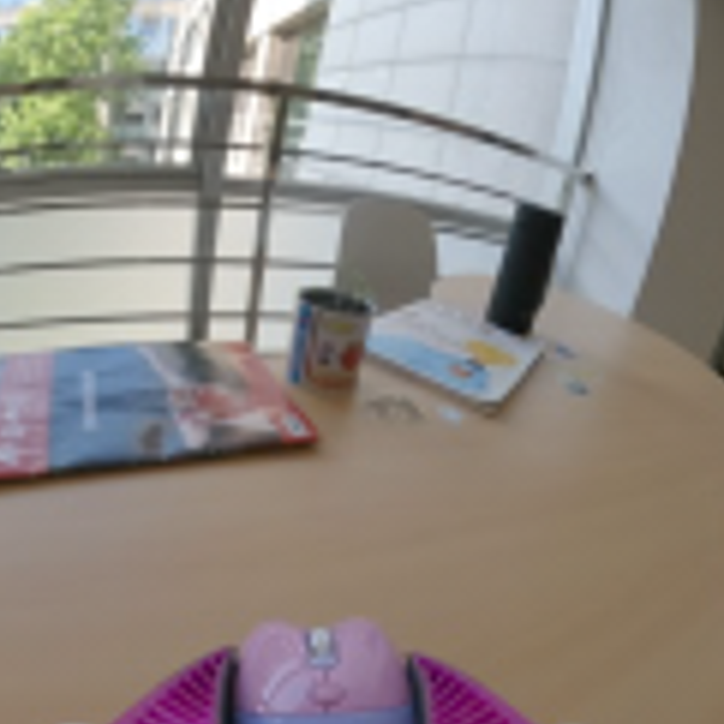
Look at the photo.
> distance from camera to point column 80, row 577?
It's 25.1 centimeters away.
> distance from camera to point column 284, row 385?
It's 50.3 centimeters away.
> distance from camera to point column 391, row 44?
It's 176.9 centimeters away.
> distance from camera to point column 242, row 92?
It's 150.8 centimeters away.
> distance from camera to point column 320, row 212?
It's 184.1 centimeters away.
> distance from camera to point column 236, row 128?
It's 161.5 centimeters away.
